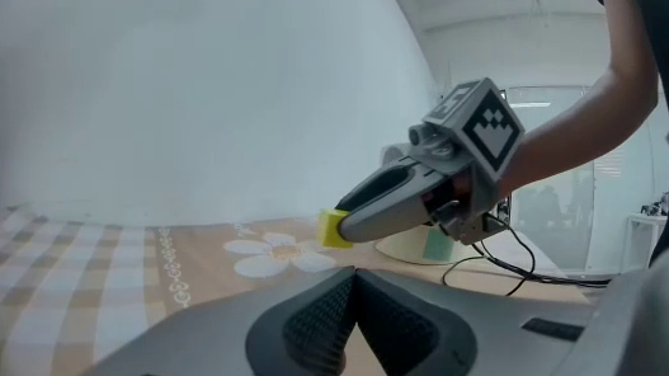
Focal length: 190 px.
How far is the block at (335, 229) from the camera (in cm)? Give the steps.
Physical size: about 3.5 cm
Edges: (335, 210), (335, 248)
Size in the image = 248 - 210 = 38 px
Depth = focal length * physical size / size in the image = 190 * 3.5 / 38 = 17.5 cm
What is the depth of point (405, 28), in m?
1.512
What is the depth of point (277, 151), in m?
0.497
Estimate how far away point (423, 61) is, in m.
1.999
